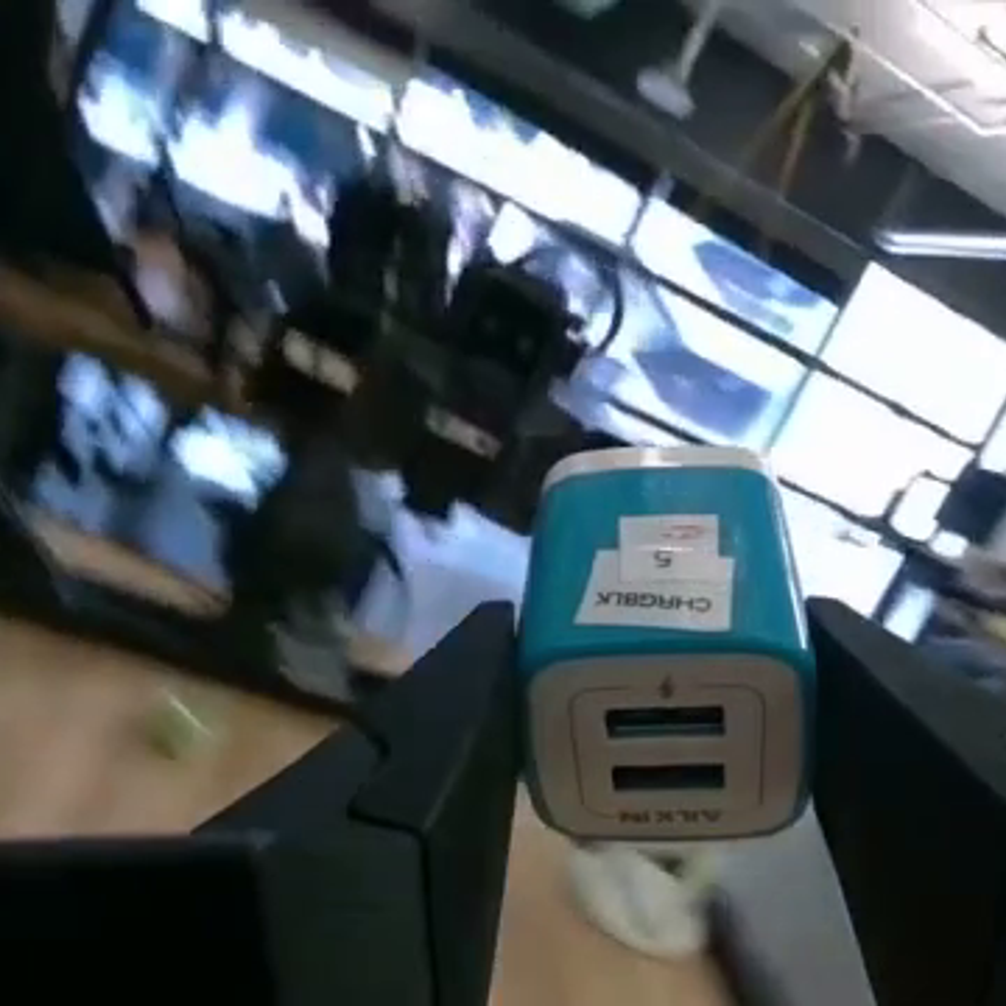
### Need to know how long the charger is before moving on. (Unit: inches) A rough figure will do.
2 inches

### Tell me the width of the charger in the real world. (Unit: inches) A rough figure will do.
1 inch

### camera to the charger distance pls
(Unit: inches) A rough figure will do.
3 inches

